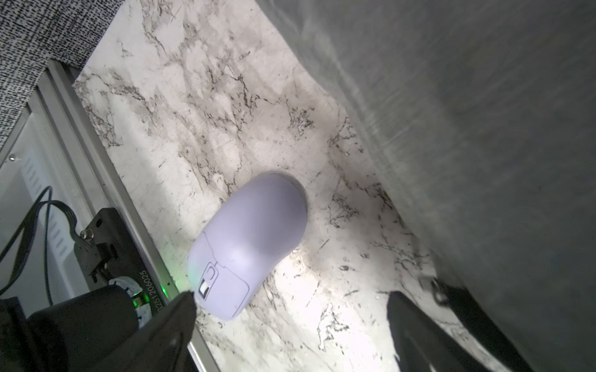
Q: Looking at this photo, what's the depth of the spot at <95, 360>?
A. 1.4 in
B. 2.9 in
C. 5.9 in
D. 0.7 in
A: C.
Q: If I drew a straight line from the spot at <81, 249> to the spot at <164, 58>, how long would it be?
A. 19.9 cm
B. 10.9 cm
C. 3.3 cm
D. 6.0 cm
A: A.
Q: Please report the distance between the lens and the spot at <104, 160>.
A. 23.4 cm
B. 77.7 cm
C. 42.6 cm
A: A.
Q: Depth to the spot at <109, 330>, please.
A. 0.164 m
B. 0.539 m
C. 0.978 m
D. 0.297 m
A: A.
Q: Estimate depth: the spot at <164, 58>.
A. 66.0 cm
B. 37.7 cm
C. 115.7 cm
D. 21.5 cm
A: D.
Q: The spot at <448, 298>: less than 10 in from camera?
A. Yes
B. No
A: A.
